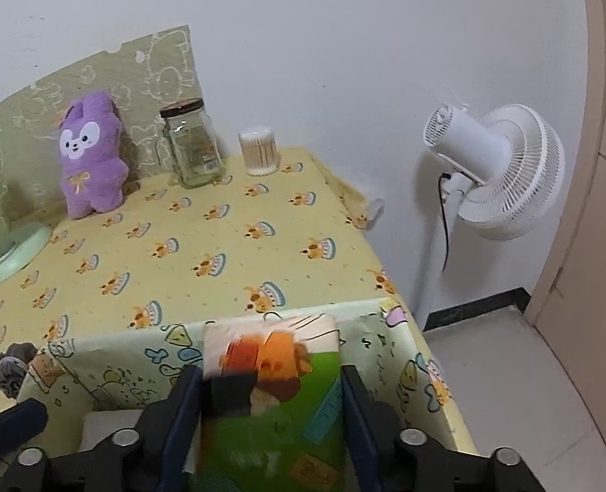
depth order the surface at (410, 241) vs the surface at (305, 358) - farther - The surface at (410, 241)
the surface at (298, 77) depth - 0.568 metres
Euclidean distance the surface at (305, 358) to the surface at (298, 77) - 0.583 metres
